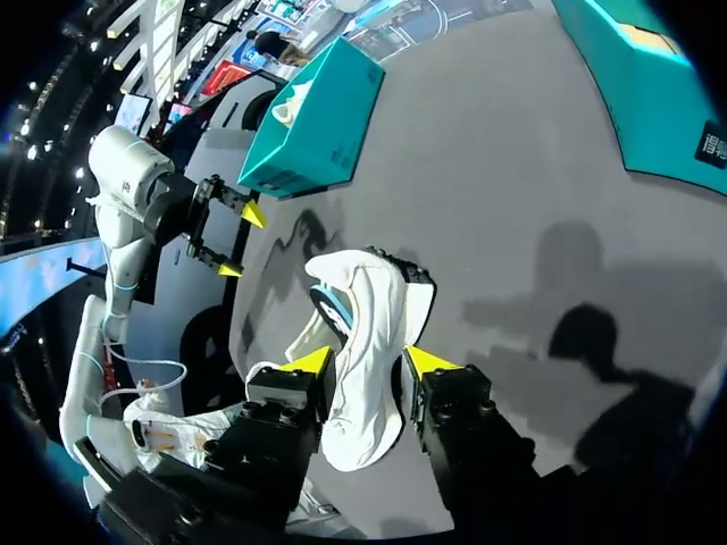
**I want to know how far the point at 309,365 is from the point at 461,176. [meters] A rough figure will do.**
0.25 m

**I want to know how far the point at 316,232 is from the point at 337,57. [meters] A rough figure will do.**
0.36 m

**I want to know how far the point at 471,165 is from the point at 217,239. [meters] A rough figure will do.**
2.48 m

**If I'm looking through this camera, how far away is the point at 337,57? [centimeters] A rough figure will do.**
34 cm

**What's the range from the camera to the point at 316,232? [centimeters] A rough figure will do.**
46 cm

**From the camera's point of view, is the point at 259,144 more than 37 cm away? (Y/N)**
Y

